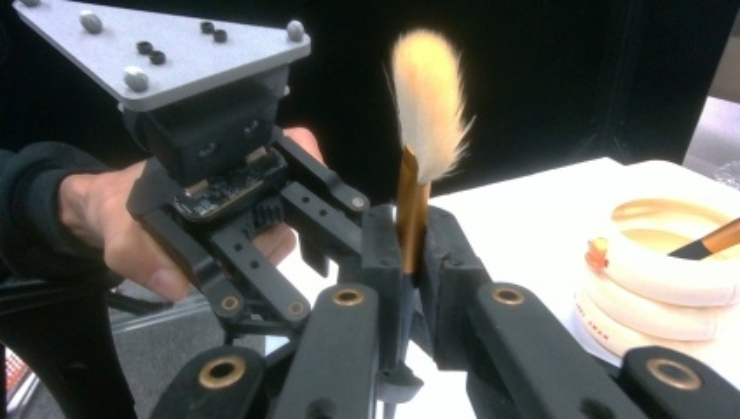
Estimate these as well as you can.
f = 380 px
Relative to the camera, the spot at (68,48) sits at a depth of 10.7 cm.
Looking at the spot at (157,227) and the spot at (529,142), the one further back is the spot at (529,142).
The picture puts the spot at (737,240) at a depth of 23.8 cm.
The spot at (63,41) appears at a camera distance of 10.9 cm.
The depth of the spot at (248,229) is 15.9 cm.
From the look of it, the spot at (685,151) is 115.1 cm from the camera.
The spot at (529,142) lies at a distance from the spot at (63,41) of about 115.5 cm.
